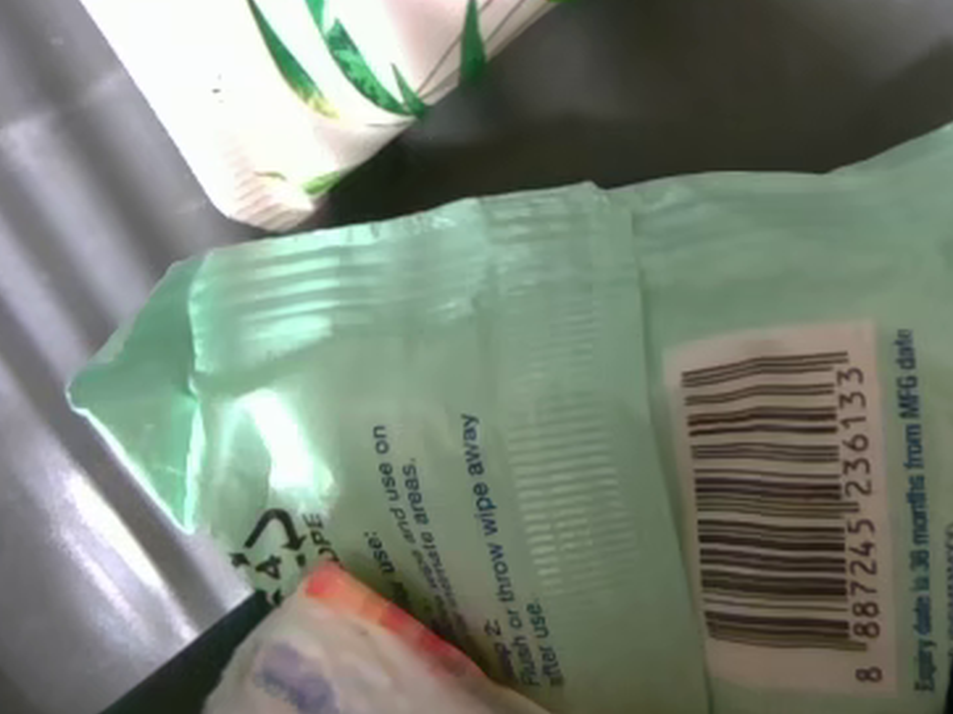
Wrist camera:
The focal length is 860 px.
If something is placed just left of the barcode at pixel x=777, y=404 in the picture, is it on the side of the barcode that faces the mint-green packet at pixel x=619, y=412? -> Yes.
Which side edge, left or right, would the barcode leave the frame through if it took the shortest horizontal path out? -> Right.
